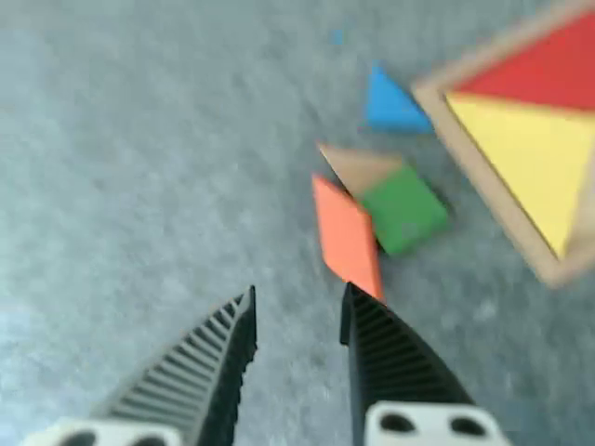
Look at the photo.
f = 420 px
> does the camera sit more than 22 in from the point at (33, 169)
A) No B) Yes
A
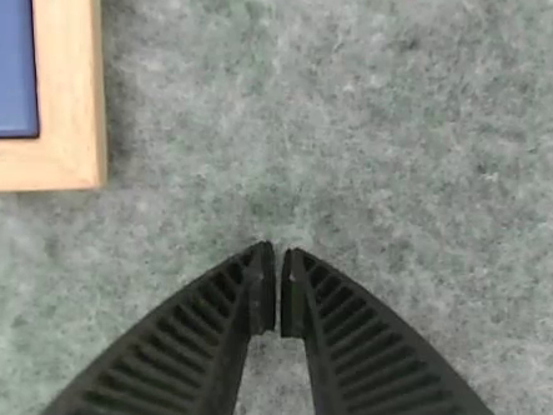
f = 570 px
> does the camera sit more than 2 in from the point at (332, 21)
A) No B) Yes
B
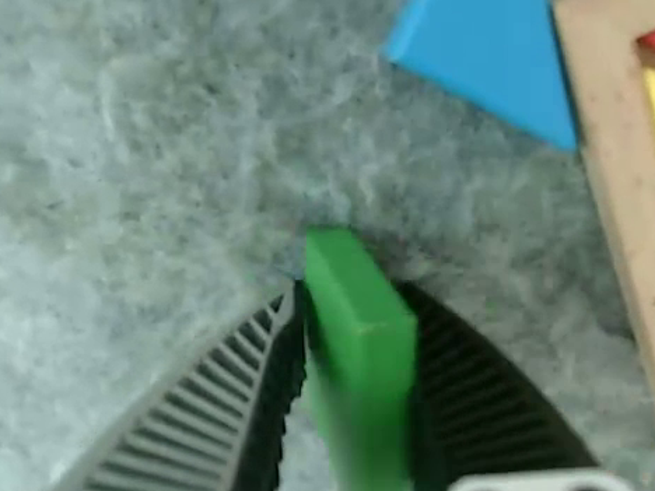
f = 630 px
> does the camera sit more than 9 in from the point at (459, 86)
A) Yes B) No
B
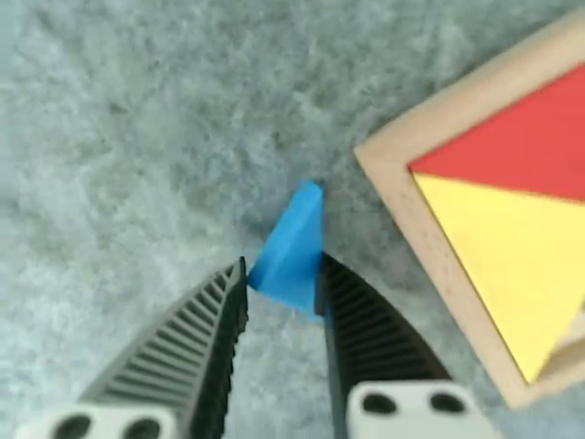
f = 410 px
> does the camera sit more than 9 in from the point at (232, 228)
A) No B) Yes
A
